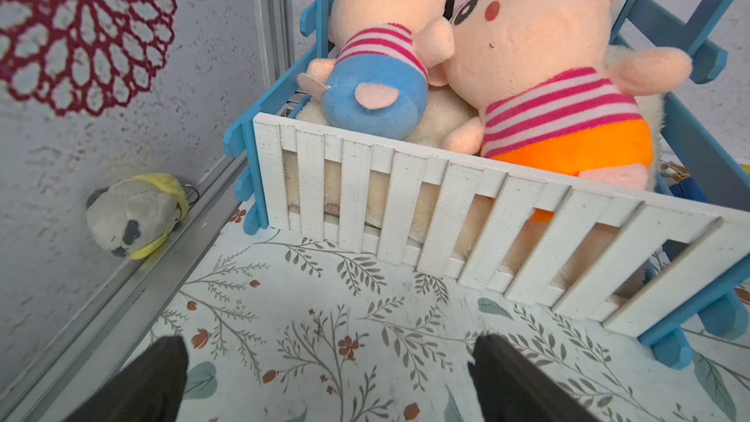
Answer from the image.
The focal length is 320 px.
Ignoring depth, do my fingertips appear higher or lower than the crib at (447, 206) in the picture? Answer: The fingertips are lower in the picture.
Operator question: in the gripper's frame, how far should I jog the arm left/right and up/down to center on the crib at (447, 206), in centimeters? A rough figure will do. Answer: Shift 7 centimeters right and 2 centimeters down.
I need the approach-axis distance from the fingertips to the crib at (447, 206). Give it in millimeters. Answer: The crib at (447, 206): 109 millimeters.
